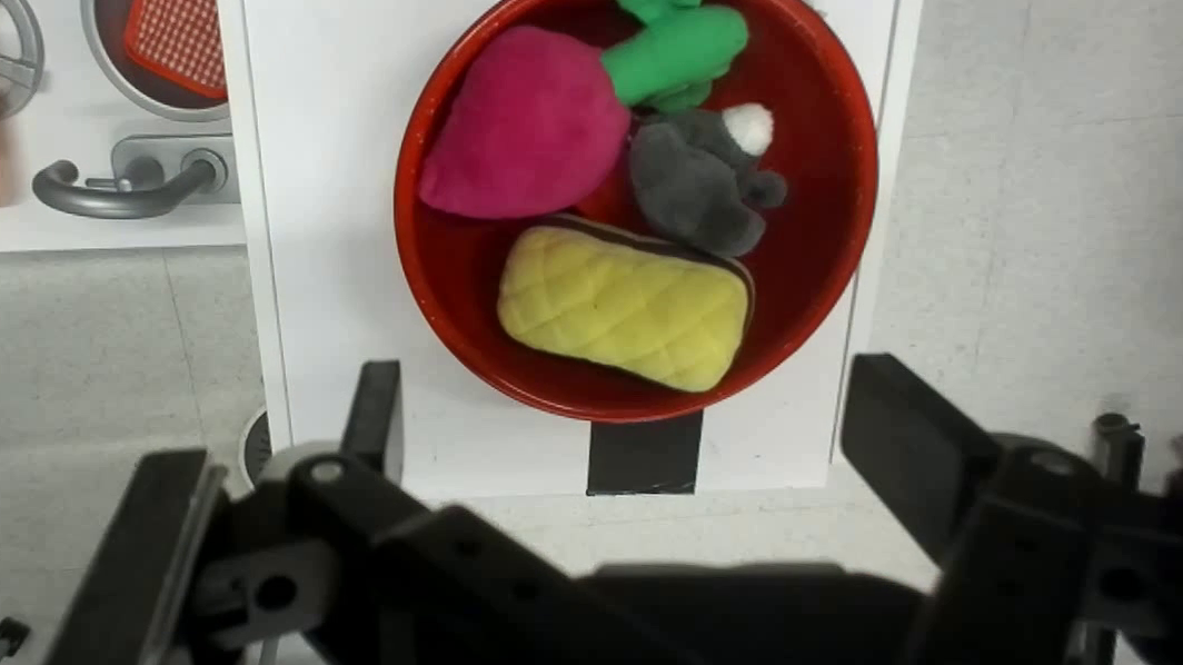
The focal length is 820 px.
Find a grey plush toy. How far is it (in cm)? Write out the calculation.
Location: (698, 187)
Endpoints: (637, 199), (770, 171)
Apparent span = √((770 − 637)² + (199 − 171)²) = 136 px
Real span ≈ 4.6 cm
Depth = focal length × real span / apparent span = 820 × 4.6 / 136 = 27.7 cm
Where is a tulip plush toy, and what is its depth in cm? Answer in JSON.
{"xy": [532, 125], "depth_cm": 25.4}
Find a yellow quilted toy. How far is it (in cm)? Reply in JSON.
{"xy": [626, 304], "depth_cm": 26.9}
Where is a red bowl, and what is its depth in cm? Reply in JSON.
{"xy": [821, 224], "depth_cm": 28.2}
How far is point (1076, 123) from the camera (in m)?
1.162
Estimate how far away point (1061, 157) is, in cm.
117.9
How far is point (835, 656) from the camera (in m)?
0.083
